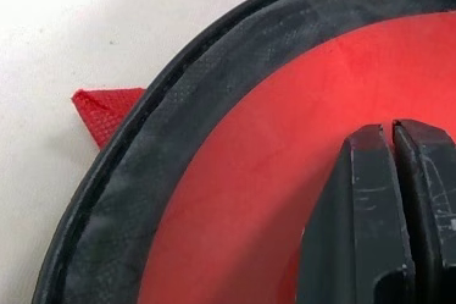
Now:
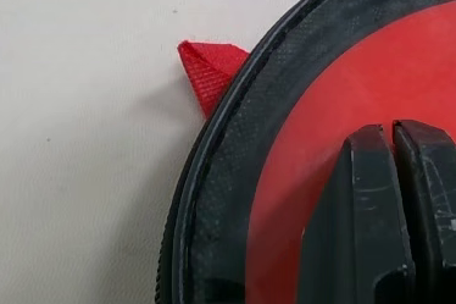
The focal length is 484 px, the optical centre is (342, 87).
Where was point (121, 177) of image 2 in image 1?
[33, 224]
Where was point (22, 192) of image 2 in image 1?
out of view
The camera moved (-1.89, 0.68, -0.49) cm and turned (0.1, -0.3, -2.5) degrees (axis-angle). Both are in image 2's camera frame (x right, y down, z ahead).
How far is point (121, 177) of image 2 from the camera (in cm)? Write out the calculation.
In image 1: (33, 224)
Lens distortion: small
With the camera's turn undone = (33, 224) rotated by (-0.1, 0.3, 2.5) degrees = (31, 211)
Disparity in x = 31 - 121 = -90 px
Pixels from centre = 31 - 342 = -311 px
Depth = (focal length * move right - pixels from centre * move ahead) / disparity = (484 * (-1.89) - (-311) * (-0.49)) / (-90) = (-914.76 - 152.39) / (-90) = -1067.15 / (-90) = 11.9 cm
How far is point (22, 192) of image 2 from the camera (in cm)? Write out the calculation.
In image 1: out of view, so can't triangulate
Depth by eye: about 11.3 cm
